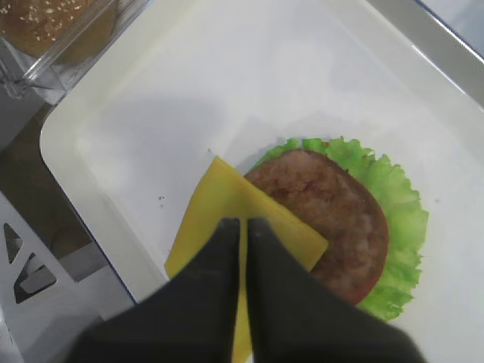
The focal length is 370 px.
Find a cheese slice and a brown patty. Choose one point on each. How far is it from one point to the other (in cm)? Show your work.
Cheese slice: at (301, 241), depth ≈ 19.4 cm
Brown patty: at (308, 183), depth ≈ 20.3 cm
Offset across the image ≈ 3.1 cm
Depth offset = 20.3 − 19.4 = 0.9 cm
Total distance = √(offset across the image² + depth offset²) = √(3.1² + 0.9²) = 3.2 cm
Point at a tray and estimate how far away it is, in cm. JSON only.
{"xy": [234, 77], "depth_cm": 26.4}
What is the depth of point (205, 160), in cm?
26.6
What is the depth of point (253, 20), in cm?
26.2
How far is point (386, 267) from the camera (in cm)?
20.4
